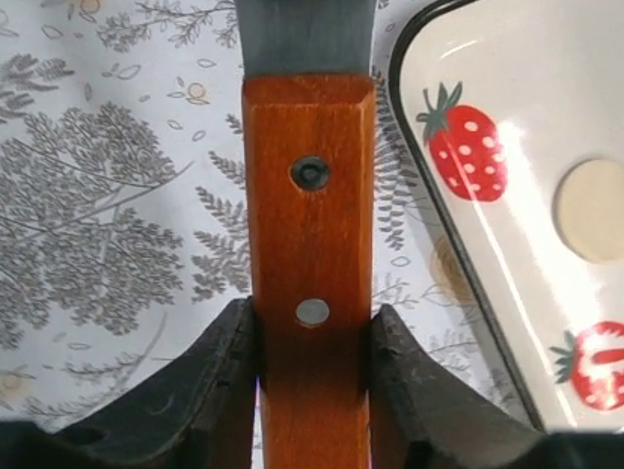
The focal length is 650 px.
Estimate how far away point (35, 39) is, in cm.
29.6
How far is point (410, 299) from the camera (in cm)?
32.5
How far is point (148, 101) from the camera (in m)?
0.304
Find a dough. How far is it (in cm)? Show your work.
Pixel: (599, 201)
Edges: (600, 159), (600, 263)
Span in pixels = 263 - 159 = 104 px
Real span ≈ 5.5 cm
Depth = focal length * real span / span in pixels = 650 * 5.5 / 104 = 34.4 cm
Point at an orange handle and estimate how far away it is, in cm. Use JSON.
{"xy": [311, 110], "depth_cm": 10.9}
